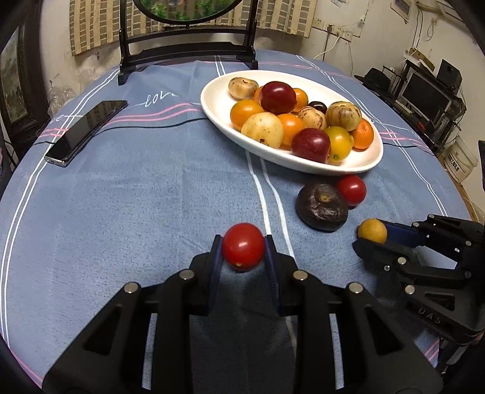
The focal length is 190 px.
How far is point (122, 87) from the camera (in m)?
0.301
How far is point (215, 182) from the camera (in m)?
0.162
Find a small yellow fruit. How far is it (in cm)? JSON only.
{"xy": [371, 229], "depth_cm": 12.9}
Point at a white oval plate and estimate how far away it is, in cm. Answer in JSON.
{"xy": [216, 100], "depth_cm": 22.5}
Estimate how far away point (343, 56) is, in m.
0.923
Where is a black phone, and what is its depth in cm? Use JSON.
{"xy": [106, 107], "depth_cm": 22.7}
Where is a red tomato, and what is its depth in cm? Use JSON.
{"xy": [243, 242], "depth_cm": 10.4}
